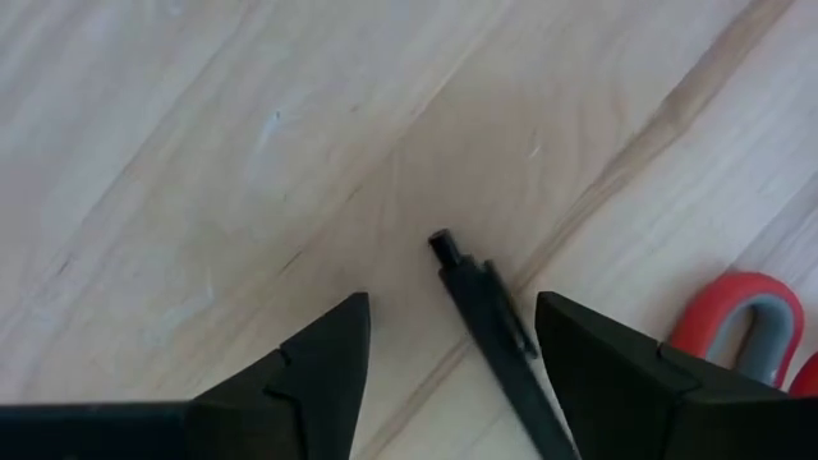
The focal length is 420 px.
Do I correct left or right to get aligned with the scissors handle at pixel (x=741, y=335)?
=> right
